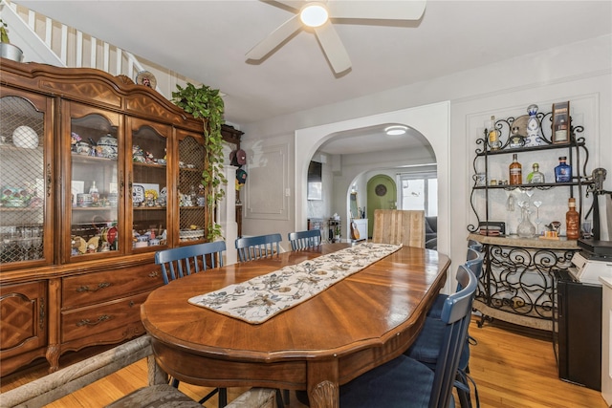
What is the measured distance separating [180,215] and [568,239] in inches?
140

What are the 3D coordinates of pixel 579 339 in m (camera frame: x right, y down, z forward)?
(1.79, 0.89, 1.81)

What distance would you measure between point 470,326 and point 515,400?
1.12 meters

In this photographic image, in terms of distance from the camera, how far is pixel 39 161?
1.97 metres

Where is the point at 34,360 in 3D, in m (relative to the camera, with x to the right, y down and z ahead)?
(-2.01, 1.16, 2.05)

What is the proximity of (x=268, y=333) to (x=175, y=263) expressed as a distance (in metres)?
2.04

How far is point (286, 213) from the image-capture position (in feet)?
14.0

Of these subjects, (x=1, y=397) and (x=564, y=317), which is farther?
(x=564, y=317)

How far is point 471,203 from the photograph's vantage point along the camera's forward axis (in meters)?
2.91

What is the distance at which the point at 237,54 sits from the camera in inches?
104

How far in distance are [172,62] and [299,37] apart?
1.36 metres

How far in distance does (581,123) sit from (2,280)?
4.54 meters

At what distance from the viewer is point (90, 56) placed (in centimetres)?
263

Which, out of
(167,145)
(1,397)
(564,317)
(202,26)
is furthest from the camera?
(167,145)

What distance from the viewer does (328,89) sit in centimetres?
338

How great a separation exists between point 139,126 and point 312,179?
476 centimetres

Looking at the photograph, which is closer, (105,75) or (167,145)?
(105,75)

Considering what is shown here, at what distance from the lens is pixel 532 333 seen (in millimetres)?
2516

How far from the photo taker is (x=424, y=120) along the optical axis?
10.4 ft

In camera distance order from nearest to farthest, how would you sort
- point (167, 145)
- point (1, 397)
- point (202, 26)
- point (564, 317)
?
point (1, 397) → point (564, 317) → point (202, 26) → point (167, 145)

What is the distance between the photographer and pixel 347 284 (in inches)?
55.6

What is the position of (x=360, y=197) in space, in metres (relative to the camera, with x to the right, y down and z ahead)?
(1.86, -0.23, 9.38)
